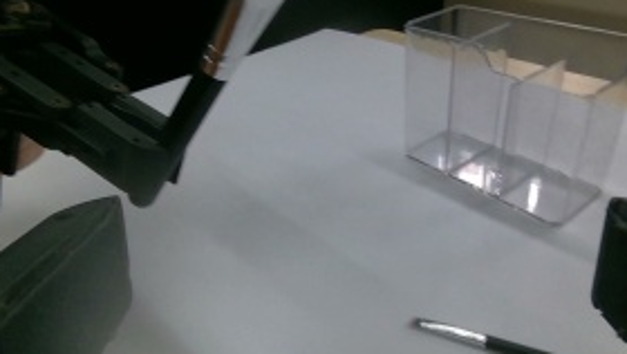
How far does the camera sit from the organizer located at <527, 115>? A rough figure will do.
Its depth is about 27 cm.
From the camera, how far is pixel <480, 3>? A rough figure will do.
161 cm from the camera.
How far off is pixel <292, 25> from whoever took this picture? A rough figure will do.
It's 100 cm away.
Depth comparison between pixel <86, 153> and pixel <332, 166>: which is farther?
Looks like pixel <332, 166>.
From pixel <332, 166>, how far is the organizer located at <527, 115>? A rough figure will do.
roughly 15 cm
